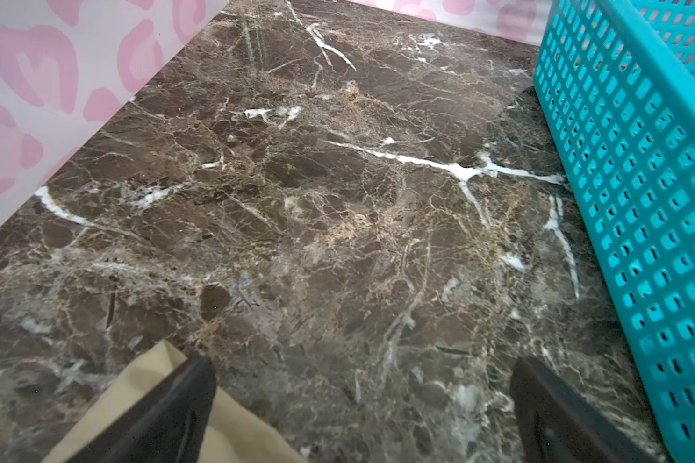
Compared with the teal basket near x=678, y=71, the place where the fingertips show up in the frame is lower.
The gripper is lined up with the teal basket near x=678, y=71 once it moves 5.0 inches to the right and 2.8 inches up.
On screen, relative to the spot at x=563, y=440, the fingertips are higher.
